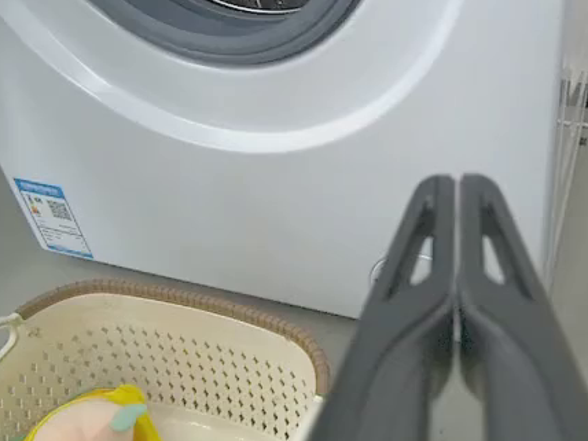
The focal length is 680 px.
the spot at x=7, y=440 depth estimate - 65 cm
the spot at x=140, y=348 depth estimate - 68 cm
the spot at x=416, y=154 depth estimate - 55 cm
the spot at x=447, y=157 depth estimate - 53 cm
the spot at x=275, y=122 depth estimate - 62 cm
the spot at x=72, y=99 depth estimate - 70 cm
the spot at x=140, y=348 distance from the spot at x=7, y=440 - 12 cm
